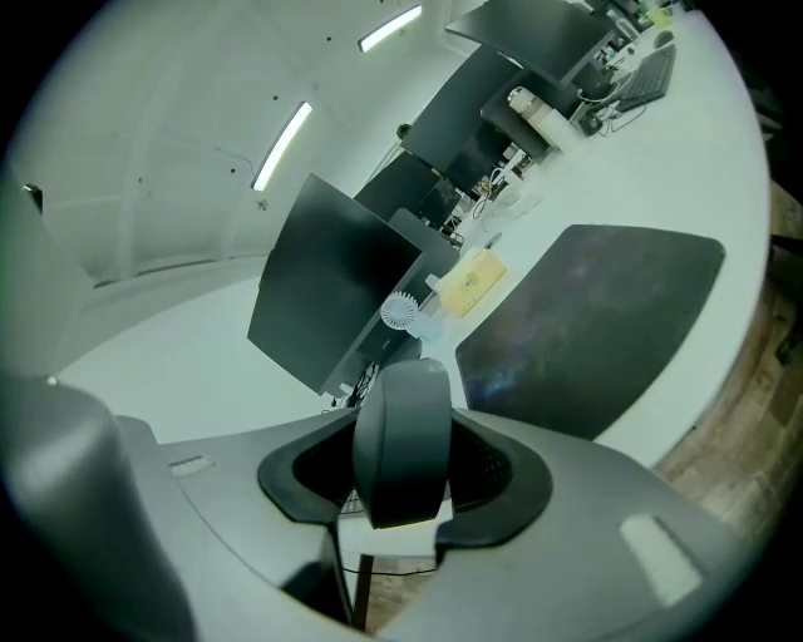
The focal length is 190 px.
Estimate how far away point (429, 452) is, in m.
0.070
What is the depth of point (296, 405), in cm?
144.5
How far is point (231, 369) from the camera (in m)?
1.289
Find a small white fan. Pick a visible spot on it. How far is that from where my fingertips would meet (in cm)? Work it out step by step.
Where the fingertips would meet: pixel (392, 405), depth: about 10.7 cm
Small white fan: pixel (399, 312), depth: about 35.5 cm
Forward = object depth - fingertip depth = 35.5 - 10.7 = 24.8 cm
Right of the fingertips: about -0.1 cm
Down from the fingertips: about -6.1 cm
Total distance = sqrt(forward^2 + right^2 + down^2) = sqrt(24.8^2 + (-0.1)^2 + (-6.1)^2) = 25.5 cm
